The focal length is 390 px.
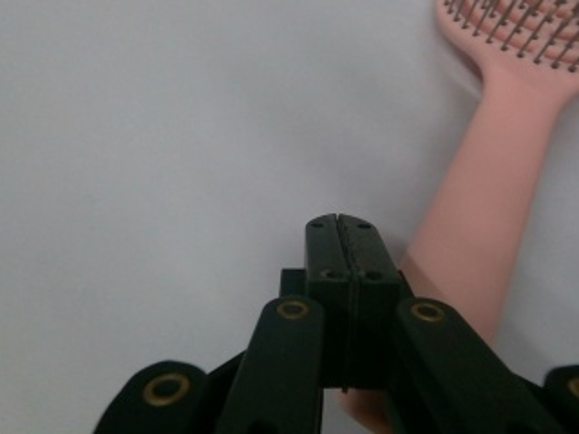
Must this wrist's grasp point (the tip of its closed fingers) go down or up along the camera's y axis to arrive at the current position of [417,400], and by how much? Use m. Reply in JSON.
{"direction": "down", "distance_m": 0.021}

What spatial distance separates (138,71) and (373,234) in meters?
0.108

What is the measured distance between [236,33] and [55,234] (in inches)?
3.72

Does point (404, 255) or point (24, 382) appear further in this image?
point (24, 382)

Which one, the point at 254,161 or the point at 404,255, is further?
the point at 254,161

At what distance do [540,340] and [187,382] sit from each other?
0.097 metres

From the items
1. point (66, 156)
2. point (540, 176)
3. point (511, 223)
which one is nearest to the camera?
point (511, 223)

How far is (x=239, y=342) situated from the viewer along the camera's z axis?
114mm

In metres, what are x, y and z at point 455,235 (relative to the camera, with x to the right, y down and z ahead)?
(0.039, 0.004, 0.091)

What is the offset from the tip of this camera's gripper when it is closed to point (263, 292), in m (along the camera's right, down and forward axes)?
(-0.019, 0.014, 0.006)

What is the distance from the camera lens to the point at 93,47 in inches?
5.92

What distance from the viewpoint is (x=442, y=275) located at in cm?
8.9

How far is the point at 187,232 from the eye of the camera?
126 millimetres

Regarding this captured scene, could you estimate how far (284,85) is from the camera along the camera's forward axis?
0.447 feet

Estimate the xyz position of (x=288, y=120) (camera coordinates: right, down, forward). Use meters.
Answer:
(0.000, -0.033, 0.133)

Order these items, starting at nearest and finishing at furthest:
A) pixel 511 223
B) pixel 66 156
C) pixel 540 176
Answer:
pixel 511 223
pixel 540 176
pixel 66 156

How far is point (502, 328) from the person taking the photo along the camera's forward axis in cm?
9.7

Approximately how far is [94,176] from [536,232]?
14.2 centimetres

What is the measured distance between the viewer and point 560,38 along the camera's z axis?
120mm

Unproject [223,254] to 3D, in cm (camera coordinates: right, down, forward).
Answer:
(-2.0, 1.2, 12.3)

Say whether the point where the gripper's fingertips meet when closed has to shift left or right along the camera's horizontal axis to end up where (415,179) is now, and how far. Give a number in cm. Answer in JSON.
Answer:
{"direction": "right", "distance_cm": 2.8}

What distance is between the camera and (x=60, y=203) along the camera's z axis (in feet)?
0.439

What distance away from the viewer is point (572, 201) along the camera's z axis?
0.376 feet

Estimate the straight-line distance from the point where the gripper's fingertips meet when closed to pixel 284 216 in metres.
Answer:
0.019

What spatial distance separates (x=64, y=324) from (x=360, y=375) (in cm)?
9.5

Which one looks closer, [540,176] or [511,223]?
[511,223]
